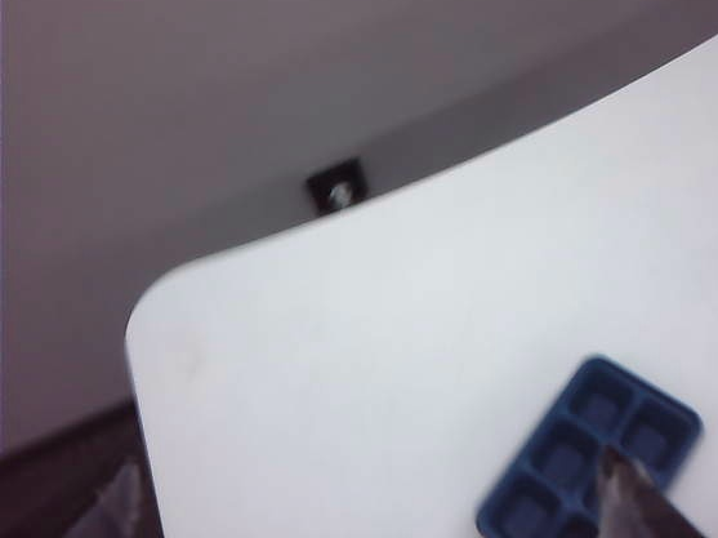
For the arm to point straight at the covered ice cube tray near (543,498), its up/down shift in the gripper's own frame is 188 millimetres down.
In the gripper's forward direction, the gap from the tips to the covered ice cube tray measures 133 millimetres.
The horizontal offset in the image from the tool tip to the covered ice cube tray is 69 millimetres to the right.
